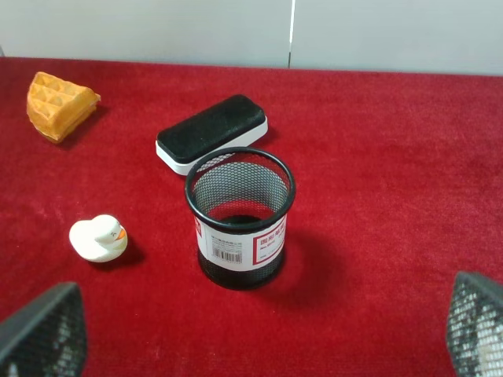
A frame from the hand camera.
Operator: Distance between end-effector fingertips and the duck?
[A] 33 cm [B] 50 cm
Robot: [A] 33 cm
